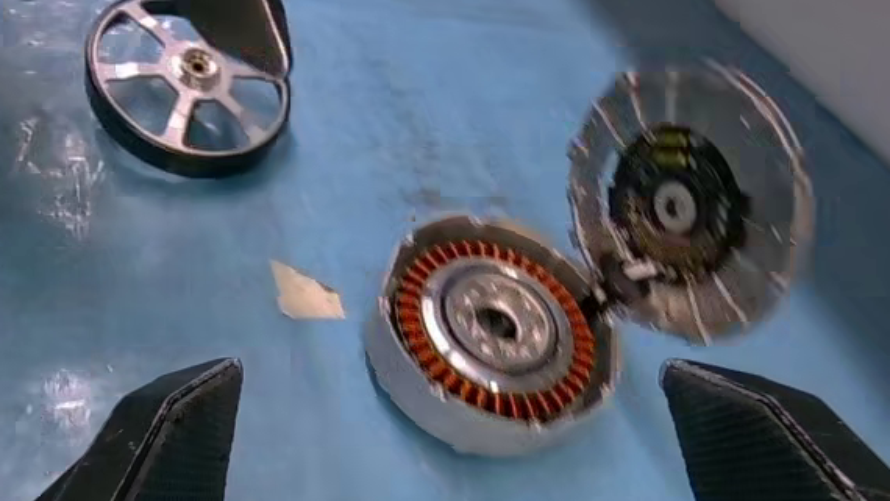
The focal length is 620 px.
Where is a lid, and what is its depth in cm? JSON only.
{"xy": [687, 205], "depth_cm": 20.1}
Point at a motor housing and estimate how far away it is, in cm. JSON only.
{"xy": [498, 334], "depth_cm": 22.3}
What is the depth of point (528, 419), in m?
0.205
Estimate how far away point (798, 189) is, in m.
0.168
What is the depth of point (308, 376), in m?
0.226
